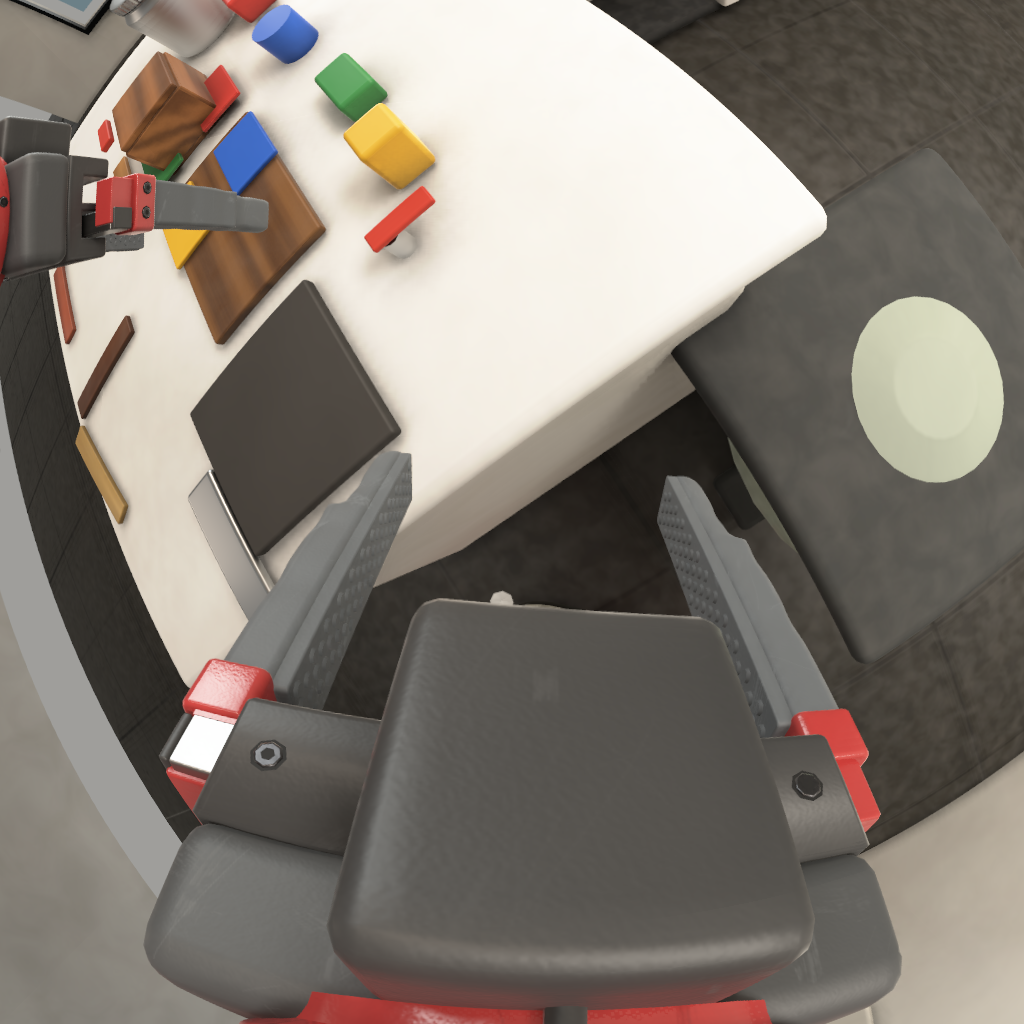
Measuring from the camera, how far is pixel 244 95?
404 millimetres

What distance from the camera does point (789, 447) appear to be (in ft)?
1.46

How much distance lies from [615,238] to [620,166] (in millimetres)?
58

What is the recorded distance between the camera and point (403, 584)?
4.171 feet

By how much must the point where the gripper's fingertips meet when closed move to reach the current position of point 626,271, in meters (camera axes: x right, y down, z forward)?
(0.066, -0.149, 0.147)

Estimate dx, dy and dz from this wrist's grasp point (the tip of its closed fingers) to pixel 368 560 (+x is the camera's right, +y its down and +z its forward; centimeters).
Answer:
(-4.3, 2.0, -4.5)

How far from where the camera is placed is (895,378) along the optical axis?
0.39 m

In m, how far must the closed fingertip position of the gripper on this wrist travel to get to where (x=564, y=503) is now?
0.96

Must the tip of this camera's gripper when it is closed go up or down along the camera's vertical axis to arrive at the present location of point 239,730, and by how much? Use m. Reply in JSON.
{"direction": "down", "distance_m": 0.036}

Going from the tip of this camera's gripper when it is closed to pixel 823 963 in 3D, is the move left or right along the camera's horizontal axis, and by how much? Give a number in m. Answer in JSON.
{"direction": "right", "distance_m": 0.023}

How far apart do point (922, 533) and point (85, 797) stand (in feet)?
13.17

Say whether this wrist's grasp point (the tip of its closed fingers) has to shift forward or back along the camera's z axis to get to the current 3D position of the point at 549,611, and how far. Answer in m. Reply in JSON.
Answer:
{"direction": "back", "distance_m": 0.118}

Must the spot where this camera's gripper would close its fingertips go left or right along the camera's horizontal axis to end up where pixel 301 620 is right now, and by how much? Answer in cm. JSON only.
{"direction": "left", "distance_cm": 4.7}

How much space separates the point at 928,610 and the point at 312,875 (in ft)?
1.89

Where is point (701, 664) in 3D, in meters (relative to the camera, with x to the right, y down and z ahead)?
(0.017, 0.014, 0.044)

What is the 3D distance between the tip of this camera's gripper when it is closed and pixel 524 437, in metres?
0.20

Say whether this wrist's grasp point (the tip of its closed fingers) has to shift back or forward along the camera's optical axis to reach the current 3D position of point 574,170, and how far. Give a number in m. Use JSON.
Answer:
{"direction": "forward", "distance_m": 0.148}

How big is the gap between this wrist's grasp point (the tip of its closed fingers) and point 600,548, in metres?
0.96

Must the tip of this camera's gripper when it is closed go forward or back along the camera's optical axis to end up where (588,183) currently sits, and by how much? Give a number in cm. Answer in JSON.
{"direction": "forward", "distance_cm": 14.7}

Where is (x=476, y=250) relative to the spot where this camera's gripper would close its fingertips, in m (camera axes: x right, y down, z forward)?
(-0.034, -0.178, 0.177)
